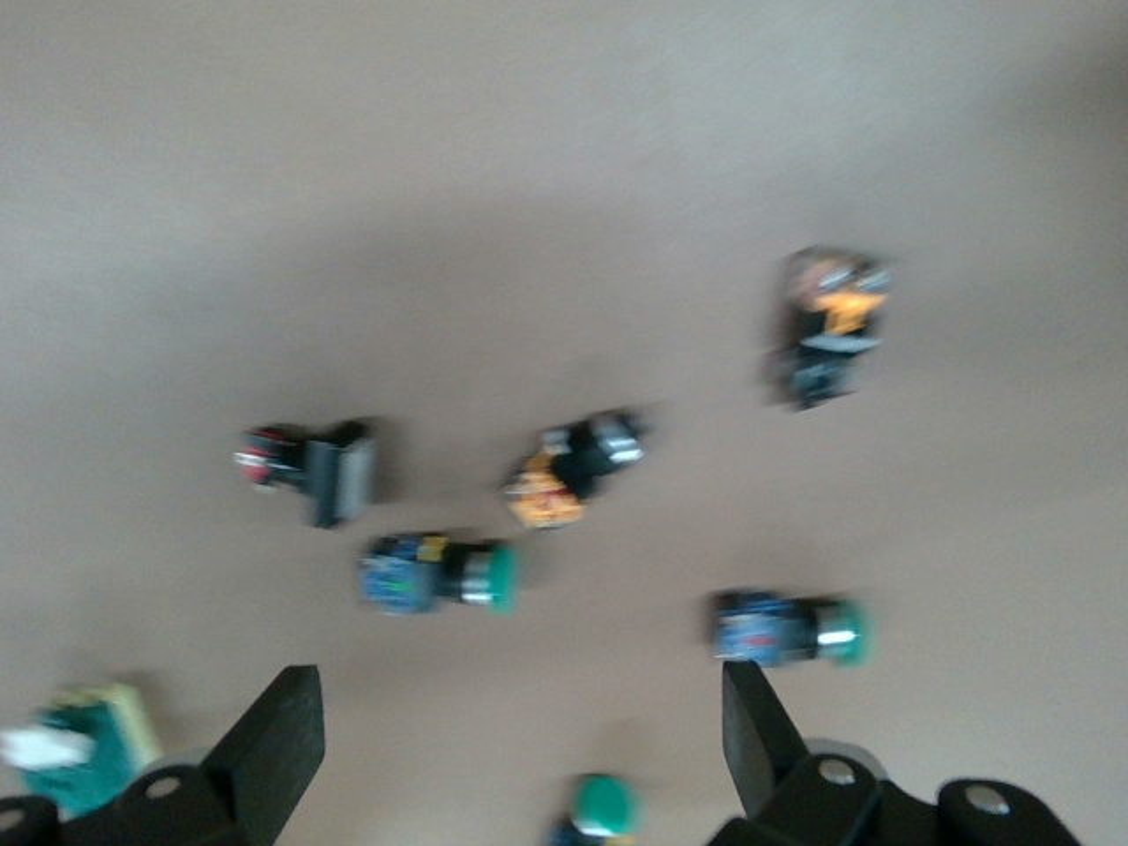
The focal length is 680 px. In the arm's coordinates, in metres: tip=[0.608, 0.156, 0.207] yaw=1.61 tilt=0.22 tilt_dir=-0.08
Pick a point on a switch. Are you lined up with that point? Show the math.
Switch: at (80, 741)
Going straight down, the gripper lands at: (553, 410)
Error right in the picture ~ -0.272 m
Error up in the picture ~ -0.183 m
Picture right, in the arm's axes = (cos(yaw), sin(yaw)) = (cos(1.61), sin(1.61)) = (-0.039, 0.999)
Picture up, in the arm's axes = (-sin(yaw), cos(yaw)) = (-0.999, -0.039)
Move = error right * picture right + error up * picture up = -0.272 * (-0.039, 0.999) + (-0.183) * (-0.999, -0.039) = (0.193, -0.265) m
New position = tip + move = (0.608, 0.156) + (0.193, -0.265) = (0.801, -0.109) m
Distance to move = sqrt(0.193**2 + (-0.265)**2) = 0.328 m
Lined up (within 0.02 m)? 0.328 >= 0.02, so no
